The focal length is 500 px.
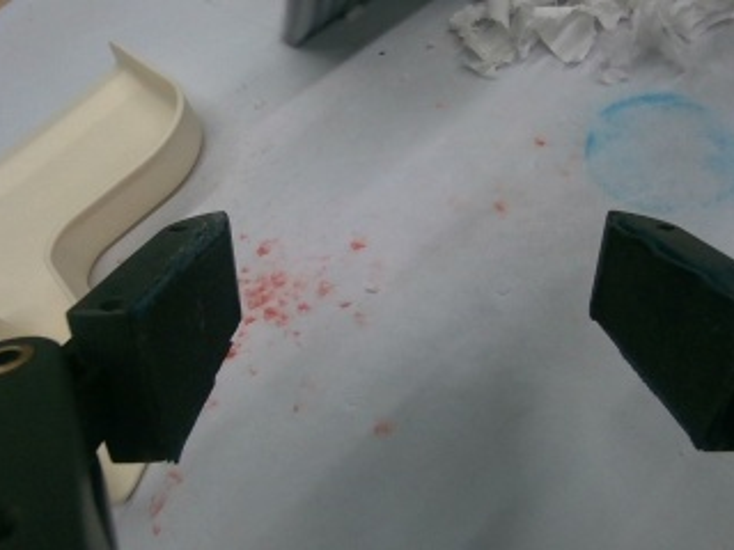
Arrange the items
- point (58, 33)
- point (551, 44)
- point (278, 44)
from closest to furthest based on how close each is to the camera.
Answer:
1. point (551, 44)
2. point (278, 44)
3. point (58, 33)

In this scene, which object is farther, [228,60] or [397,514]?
[228,60]

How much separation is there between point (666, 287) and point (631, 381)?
0.048 m

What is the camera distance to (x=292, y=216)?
17.1 cm

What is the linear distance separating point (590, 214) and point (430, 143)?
0.196ft

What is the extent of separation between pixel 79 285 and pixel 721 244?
0.636 ft

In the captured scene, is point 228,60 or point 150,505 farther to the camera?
point 228,60

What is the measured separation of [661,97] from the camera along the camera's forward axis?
0.158 m

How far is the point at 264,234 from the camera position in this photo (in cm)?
16.9

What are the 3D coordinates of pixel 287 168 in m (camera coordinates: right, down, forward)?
(-0.029, -0.039, 0.184)

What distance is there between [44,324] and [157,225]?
0.162 feet

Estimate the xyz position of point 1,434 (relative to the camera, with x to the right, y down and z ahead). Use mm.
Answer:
(-41, 18, 57)

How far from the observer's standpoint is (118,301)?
0.071 meters

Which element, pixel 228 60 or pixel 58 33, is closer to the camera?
pixel 228 60

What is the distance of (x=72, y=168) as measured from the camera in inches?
8.48

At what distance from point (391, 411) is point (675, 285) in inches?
2.95

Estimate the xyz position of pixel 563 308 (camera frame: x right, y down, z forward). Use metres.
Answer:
(0.052, 0.009, 0.130)

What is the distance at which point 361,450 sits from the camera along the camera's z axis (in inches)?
4.89

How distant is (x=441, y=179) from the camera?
0.534ft

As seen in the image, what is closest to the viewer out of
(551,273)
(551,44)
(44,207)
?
(551,273)

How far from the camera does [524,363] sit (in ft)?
0.410

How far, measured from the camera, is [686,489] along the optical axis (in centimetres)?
10.2

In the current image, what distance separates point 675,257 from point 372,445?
81 millimetres
